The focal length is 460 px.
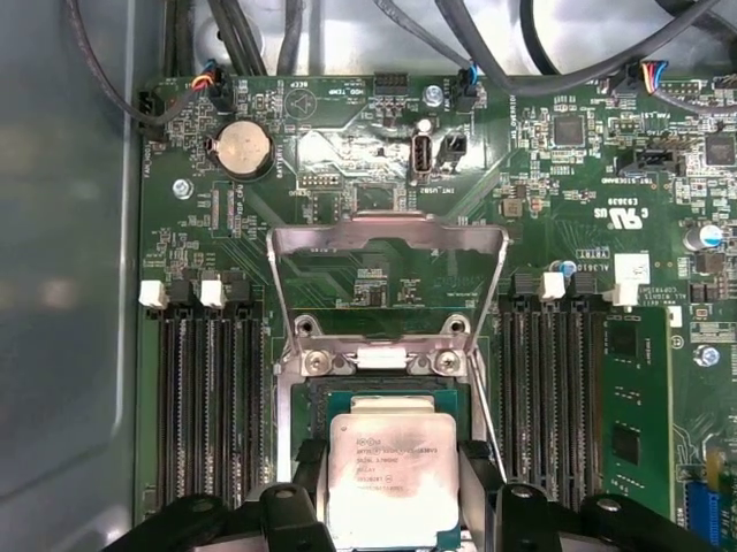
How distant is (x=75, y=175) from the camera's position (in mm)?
138

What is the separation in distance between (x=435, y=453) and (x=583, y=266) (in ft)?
0.288

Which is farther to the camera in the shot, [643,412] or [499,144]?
[499,144]

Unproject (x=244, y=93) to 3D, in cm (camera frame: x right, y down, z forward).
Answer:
(-4.6, -7.2, 17.4)

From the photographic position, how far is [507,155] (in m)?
0.173

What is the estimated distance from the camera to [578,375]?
0.537ft

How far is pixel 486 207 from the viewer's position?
0.563 ft

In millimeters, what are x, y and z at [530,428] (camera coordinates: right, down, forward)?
(60, 53, 165)

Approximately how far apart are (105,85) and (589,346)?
0.184 metres

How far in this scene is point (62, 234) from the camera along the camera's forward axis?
0.132m

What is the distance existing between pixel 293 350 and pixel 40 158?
9.5cm

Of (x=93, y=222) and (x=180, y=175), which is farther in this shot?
(x=180, y=175)

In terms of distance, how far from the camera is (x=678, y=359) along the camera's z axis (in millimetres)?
168

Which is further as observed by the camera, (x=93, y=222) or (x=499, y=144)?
(x=499, y=144)

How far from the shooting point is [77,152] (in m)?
0.138

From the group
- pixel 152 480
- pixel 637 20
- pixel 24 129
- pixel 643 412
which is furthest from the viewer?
pixel 637 20

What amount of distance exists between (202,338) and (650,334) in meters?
0.149

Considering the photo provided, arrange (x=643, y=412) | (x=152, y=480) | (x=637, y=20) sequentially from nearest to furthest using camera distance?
(x=643, y=412) < (x=152, y=480) < (x=637, y=20)

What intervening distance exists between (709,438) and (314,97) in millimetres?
194

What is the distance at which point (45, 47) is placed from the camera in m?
0.124

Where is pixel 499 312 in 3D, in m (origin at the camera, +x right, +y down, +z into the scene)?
(0.049, 0.011, 0.168)

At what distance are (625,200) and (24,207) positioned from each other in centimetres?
19.5

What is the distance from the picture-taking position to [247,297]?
0.496 ft
